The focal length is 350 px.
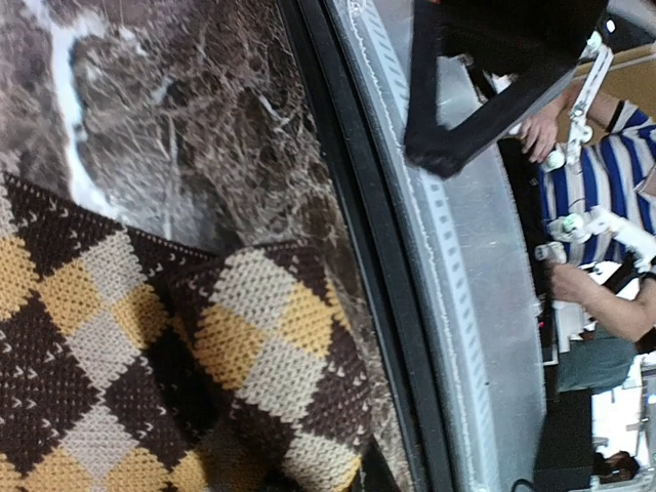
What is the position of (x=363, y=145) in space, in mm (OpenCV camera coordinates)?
(21, -50, 167)

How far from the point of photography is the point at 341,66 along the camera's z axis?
0.565 feet

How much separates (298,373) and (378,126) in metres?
0.157

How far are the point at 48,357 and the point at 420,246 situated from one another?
175mm

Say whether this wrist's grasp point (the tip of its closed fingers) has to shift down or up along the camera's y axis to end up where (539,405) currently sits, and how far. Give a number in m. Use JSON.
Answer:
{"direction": "down", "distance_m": 0.210}

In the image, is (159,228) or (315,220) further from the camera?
(315,220)

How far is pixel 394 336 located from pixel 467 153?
0.305ft

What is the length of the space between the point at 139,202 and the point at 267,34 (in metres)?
0.097

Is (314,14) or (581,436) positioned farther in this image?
(581,436)

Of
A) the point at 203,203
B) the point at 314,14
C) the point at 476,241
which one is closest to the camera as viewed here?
the point at 203,203

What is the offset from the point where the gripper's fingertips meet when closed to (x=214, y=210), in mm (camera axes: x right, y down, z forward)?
(-31, -64, 2)

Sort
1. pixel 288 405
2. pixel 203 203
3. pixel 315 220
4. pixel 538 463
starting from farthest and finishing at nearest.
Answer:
pixel 538 463 → pixel 315 220 → pixel 203 203 → pixel 288 405

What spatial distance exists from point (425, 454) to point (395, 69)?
0.247 metres

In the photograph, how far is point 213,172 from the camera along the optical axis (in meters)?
0.096

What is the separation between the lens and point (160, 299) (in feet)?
0.235

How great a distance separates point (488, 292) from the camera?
28.0cm

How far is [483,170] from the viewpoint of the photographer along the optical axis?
383mm

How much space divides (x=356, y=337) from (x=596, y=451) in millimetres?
544

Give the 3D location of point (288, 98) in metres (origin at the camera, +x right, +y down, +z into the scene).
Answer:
(-0.012, -0.058, 0.130)

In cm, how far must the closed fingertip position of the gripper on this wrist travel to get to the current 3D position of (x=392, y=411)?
5.7

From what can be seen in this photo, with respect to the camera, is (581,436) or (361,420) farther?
(581,436)

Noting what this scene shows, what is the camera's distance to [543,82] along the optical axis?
9.0 centimetres

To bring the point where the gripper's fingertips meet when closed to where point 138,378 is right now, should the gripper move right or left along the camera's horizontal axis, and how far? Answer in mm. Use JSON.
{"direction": "left", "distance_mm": 40}

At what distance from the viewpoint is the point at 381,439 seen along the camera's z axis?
12.9 centimetres

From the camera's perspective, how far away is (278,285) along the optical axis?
0.213 ft

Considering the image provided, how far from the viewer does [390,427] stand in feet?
0.443

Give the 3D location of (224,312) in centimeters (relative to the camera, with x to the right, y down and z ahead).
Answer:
(-1.7, 1.2, 6.1)
